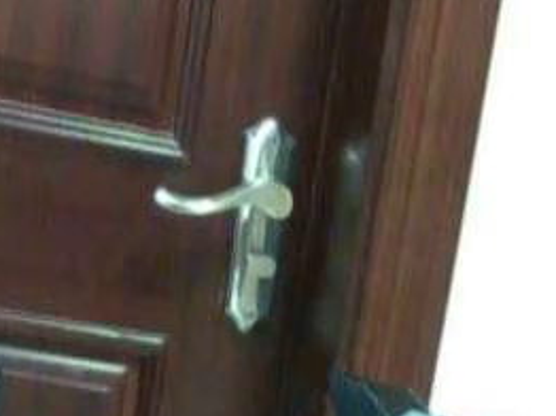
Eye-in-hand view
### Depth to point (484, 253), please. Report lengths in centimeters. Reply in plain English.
In this image, the depth of point (484, 253) is roughly 56.1 centimeters.

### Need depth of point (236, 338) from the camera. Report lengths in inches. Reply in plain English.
The distance from the camera to point (236, 338) is 23.7 inches.

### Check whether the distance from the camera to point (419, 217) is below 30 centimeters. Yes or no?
No

